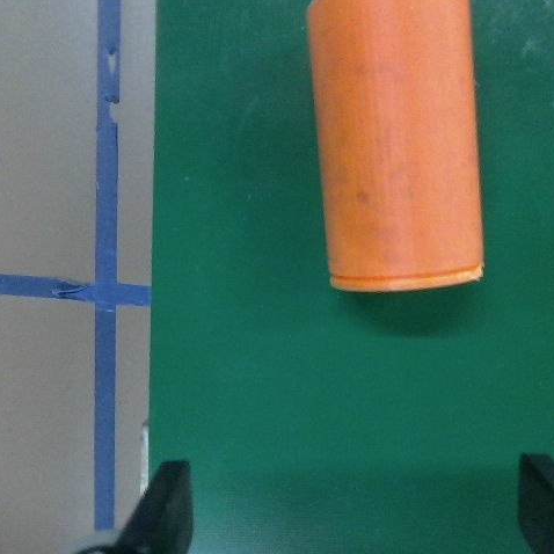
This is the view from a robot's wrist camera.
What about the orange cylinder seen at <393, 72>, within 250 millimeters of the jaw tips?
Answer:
Yes.
